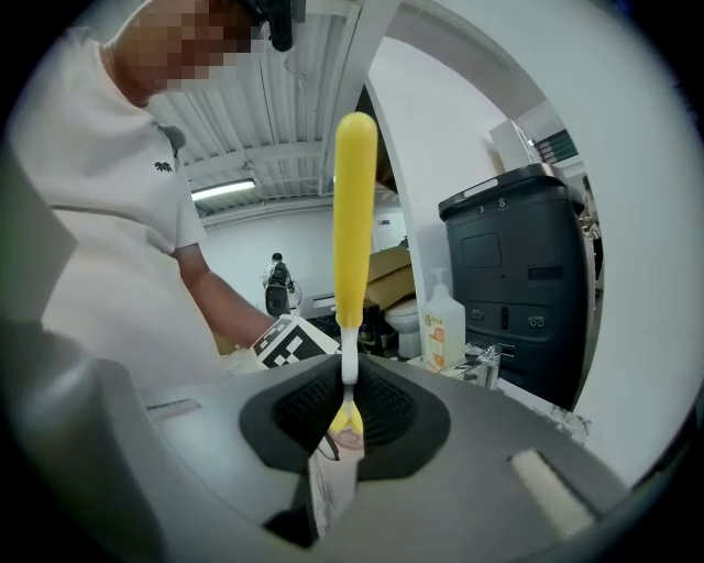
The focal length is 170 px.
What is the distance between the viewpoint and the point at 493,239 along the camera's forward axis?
1.564ft

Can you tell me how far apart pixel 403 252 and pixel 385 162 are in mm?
1638

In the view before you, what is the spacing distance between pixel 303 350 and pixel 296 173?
122.92 inches

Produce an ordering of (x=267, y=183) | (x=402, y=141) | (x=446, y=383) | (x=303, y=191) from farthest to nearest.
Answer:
1. (x=303, y=191)
2. (x=267, y=183)
3. (x=402, y=141)
4. (x=446, y=383)

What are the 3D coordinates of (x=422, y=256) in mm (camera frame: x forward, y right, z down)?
(873, 388, -111)

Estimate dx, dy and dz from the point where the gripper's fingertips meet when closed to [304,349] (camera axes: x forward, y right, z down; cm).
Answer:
(5.4, -4.3, 2.2)

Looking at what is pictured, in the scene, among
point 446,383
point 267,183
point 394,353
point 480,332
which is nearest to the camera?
point 446,383

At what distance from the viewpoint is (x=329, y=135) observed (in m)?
1.604

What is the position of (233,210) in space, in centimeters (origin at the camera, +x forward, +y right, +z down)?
(298.6, -255.2, -142.3)

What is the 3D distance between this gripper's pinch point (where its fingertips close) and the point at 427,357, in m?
0.399

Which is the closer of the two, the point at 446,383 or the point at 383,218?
the point at 446,383

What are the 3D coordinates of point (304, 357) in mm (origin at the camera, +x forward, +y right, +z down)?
(158, -50, 84)

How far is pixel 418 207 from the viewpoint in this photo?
34.09 inches

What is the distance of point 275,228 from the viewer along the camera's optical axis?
3.439 meters

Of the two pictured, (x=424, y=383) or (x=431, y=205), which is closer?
(x=424, y=383)

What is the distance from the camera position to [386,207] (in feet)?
12.707

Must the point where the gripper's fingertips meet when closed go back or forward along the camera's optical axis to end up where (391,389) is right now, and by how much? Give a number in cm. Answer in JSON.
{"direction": "back", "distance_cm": 3.7}

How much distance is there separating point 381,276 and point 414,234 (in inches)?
17.47

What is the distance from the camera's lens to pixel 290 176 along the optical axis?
255.2cm

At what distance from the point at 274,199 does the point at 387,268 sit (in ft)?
10.289

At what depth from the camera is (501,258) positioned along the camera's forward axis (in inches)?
18.20

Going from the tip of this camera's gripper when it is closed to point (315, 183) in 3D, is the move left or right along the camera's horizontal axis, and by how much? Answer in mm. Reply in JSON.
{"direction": "left", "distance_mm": 712}

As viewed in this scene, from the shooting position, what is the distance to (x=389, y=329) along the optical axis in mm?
1542

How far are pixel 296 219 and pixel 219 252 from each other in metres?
1.961

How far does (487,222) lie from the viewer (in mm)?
483

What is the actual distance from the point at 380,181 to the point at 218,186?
2.430 m

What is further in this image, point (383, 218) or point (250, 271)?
point (383, 218)
